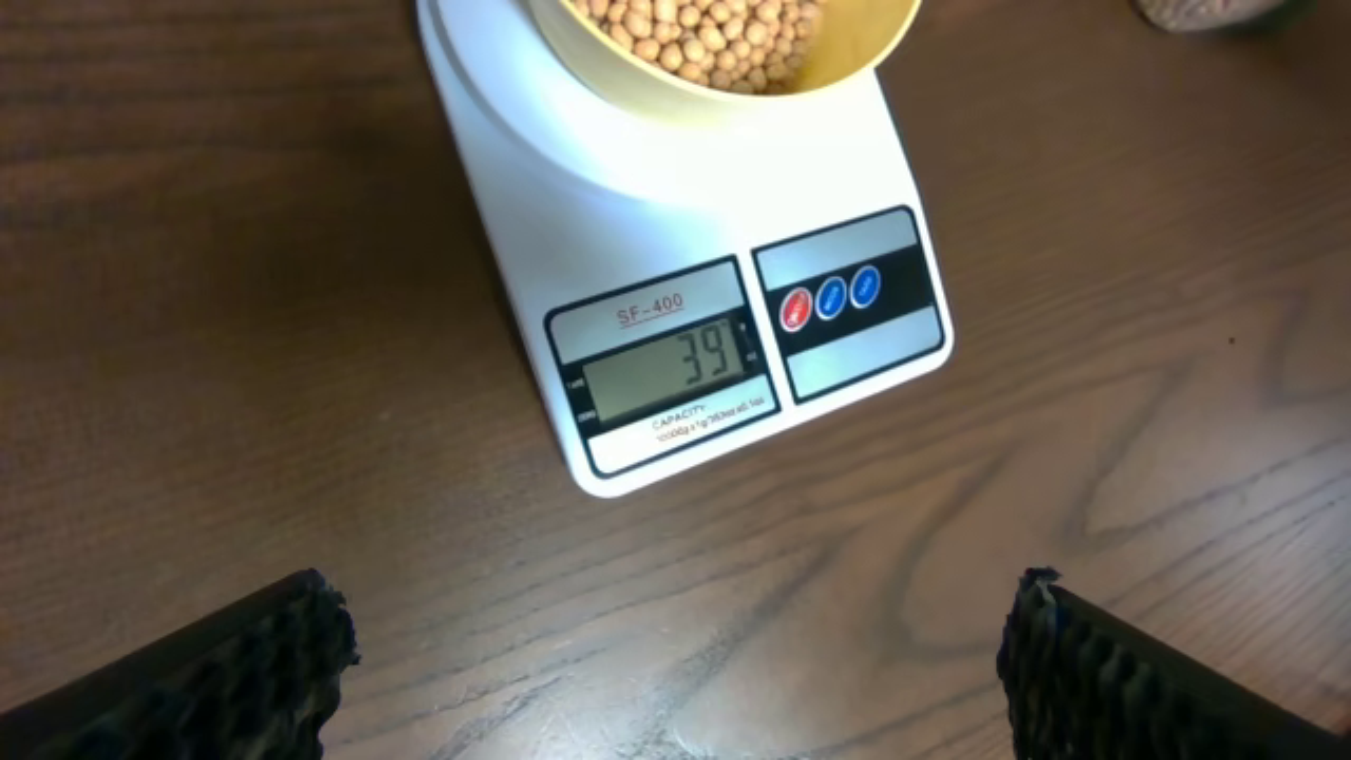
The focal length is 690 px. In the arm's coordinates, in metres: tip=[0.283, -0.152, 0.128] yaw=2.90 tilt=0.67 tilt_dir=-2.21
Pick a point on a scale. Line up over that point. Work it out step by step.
Scale: pixel (697, 317)
Going straight down, the gripper lands at: (556, 542)
Error right in the picture ≈ 0.041 m
Error up in the picture ≈ 0.073 m
Picture right, in the arm's axes = (cos(yaw), sin(yaw)) = (cos(2.90), sin(2.90)) = (-0.971, 0.239)
Picture up, in the arm's axes = (-sin(yaw), cos(yaw)) = (-0.239, -0.971)
Move = error right × picture right + error up × picture up = 0.041 × (-0.971, 0.239) + 0.073 × (-0.239, -0.971) = (-0.057, -0.061) m
New position = tip + move = (0.283, -0.152) + (-0.057, -0.061) = (0.226, -0.213) m
Length of the move = √((-0.057)² + (-0.061)²) = 0.083 m
Lined up before moving (within 0.02 m)? 0.083 ≥ 0.02, so no
